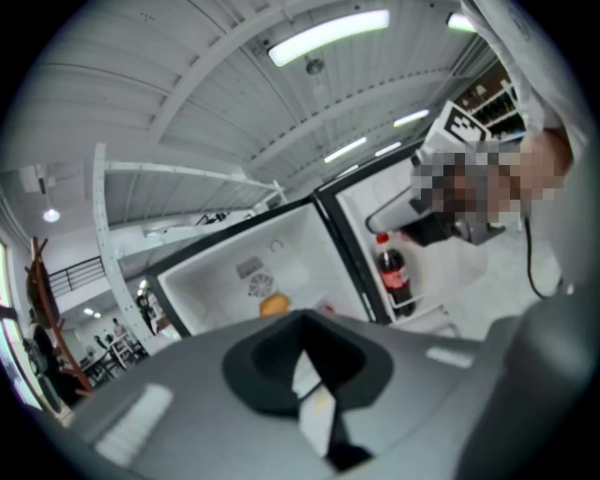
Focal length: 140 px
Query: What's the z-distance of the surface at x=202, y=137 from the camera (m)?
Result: About 1.382m.
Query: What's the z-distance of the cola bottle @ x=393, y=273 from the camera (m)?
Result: About 0.276m.
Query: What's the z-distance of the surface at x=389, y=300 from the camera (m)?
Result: About 0.300m.
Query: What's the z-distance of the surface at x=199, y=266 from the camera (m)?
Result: About 0.273m.
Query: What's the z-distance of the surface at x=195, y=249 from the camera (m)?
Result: About 0.219m.
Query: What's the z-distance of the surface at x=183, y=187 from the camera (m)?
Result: About 0.786m.
